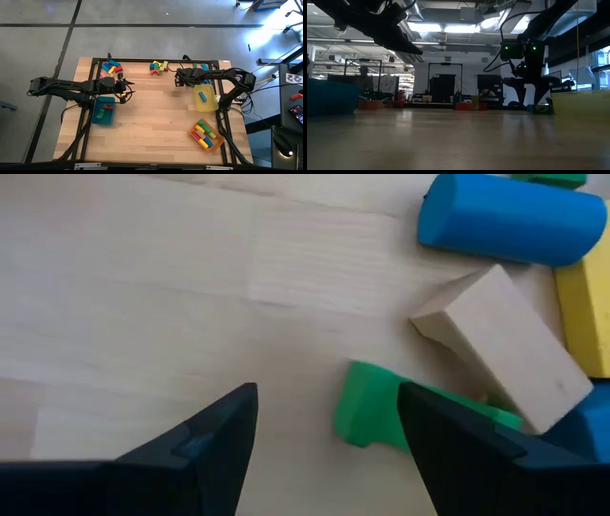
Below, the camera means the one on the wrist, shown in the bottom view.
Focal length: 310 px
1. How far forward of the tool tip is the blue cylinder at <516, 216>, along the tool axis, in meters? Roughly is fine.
0.03
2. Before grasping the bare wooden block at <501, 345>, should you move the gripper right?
yes
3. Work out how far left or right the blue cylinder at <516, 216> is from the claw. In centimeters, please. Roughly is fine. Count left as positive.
-7
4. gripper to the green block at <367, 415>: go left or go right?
right
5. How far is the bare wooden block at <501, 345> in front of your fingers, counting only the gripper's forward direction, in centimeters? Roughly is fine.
1
